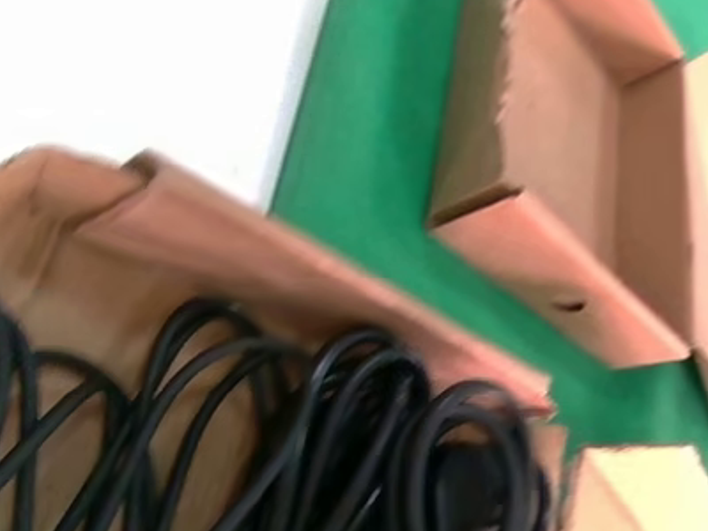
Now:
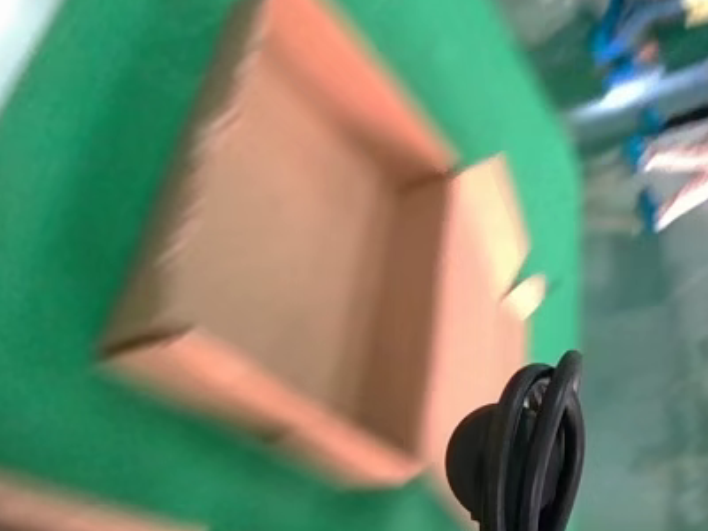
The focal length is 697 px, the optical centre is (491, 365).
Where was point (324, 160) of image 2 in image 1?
[564, 56]
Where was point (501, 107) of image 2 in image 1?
[690, 11]
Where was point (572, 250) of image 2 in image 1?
out of view
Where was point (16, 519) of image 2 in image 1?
[431, 343]
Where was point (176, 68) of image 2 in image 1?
out of view
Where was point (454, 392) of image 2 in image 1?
[704, 279]
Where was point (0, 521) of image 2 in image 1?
[419, 345]
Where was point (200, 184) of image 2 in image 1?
[508, 57]
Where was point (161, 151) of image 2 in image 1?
[448, 41]
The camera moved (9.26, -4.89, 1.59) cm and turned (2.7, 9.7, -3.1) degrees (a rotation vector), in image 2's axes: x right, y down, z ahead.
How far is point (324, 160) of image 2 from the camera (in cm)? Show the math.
Match in image 1: (564, 56)
Lens distortion: small
With the camera's turn undone = (564, 56) rotated by (-2.7, -9.7, 3.1) degrees = (461, 97)
Shift in x = 461 - 324 = 137 px
Pixels from centre = 461 - 491 = -30 px
Depth = (focal length × move right - pixels from centre × move ahead) / shift = (697 × 9.26 - (-30) × 1.59) / 137 = (6454.22 - (-47.7)) / 137 = 6501.92 / 137 = 47.5 cm
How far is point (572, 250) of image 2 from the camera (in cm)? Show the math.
Match in image 1: out of view, so can't triangulate
Depth by eye ≈ 87.3 cm
